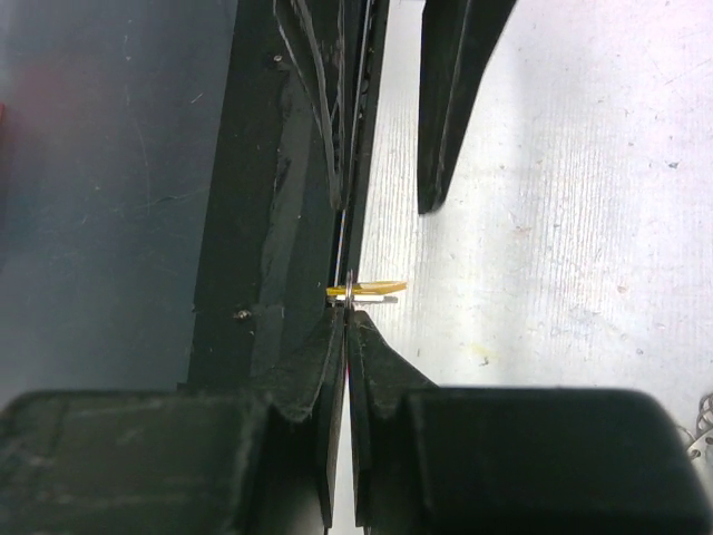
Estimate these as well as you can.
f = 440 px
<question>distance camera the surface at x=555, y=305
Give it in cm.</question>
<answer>The depth is 31.4 centimetres.</answer>
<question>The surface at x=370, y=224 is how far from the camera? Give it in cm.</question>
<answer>Roughly 36.8 centimetres.</answer>
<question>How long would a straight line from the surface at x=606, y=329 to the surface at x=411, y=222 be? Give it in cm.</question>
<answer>Best guess: 16.1 centimetres.</answer>
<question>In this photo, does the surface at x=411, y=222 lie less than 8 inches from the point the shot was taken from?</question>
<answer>no</answer>
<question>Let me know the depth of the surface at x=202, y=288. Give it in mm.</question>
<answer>Maybe 409 millimetres.</answer>
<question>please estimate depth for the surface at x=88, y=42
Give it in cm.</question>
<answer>50.6 centimetres, roughly.</answer>
